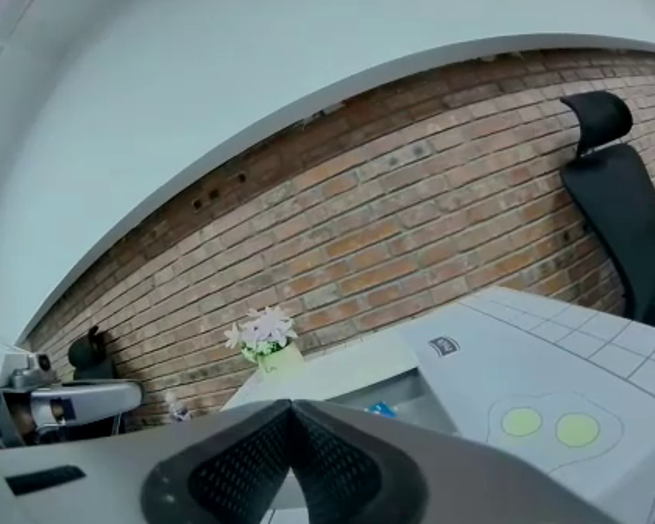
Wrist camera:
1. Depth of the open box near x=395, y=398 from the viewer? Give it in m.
Along the camera's viewing axis, the open box near x=395, y=398 is 0.311 m out.
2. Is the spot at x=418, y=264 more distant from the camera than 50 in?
no
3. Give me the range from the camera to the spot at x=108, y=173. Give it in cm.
In this image, the depth of the spot at x=108, y=173 is roughly 67.9 cm.
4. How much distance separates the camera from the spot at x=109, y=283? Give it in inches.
In this image, the depth of the spot at x=109, y=283 is roughly 33.1 in.
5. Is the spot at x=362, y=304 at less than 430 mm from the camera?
no
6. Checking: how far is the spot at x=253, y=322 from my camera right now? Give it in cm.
Seen from the camera, the spot at x=253, y=322 lies at a depth of 57.7 cm.
